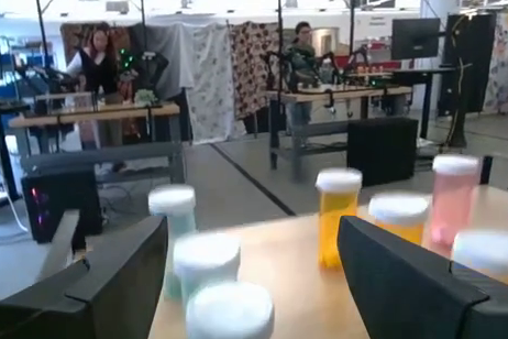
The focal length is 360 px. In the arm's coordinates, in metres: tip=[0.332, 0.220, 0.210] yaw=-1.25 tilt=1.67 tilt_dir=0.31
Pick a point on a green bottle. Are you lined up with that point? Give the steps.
Green bottle: pixel (228, 320)
Where the gripper would land if lowered straight down: below the image
Gap right in the image ~ -0.011 m
Gap up in the image ~ -0.011 m, after correcting for the viewing angle (in raw pixels, the point is above the landing spot)
Image right, in the arm's axes = (cos(yaw), sin(yaw)) = (cos(-1.25), sin(-1.25)) = (0.315, -0.949)
Image up, in the arm's axes = (-sin(yaw), cos(yaw)) = (0.949, 0.315)
Move = gap right * image right + gap up * image up = -0.011 * (0.315, -0.949) + (-0.011) * (0.949, 0.315) = (-0.014, 0.007) m
Target = tip + move = (0.332, 0.220) + (-0.014, 0.007) = (0.318, 0.227) m
Length of the move = sqrt((-0.014)**2 + 0.007**2) = 0.016 m
Lined up (within 0.02 m)? 0.016 < 0.02, so yes
